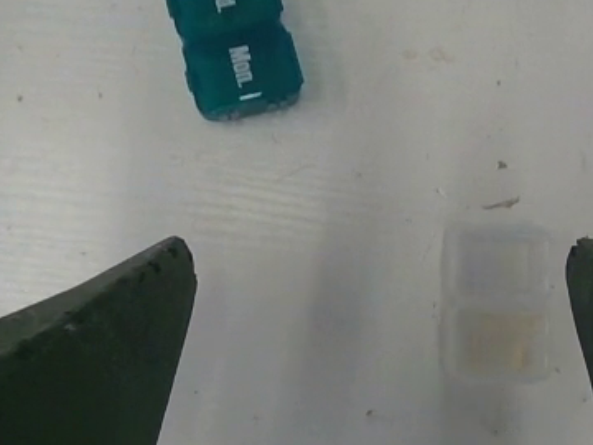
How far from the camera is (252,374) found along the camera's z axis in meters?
0.252

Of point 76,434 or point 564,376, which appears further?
point 564,376

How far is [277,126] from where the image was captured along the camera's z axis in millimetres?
258

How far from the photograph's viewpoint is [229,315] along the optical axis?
0.253 m

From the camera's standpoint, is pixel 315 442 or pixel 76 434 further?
pixel 315 442

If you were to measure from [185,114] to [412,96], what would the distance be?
91 mm

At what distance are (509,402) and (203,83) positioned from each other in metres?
0.171

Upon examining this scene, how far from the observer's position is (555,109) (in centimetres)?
26.0

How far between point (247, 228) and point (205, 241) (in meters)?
0.017

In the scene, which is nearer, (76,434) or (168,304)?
(76,434)

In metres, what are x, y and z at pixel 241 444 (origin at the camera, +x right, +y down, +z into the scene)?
(-0.020, 0.082, 0.250)

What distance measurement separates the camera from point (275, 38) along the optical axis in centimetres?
23.7

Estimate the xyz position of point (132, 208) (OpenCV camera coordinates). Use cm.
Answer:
(-6.1, -0.6, 25.5)

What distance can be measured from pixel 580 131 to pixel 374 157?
0.297ft

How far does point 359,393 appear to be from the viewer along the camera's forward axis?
25.2cm

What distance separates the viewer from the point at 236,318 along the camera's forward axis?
0.253 metres

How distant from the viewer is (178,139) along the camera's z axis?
25.7 centimetres
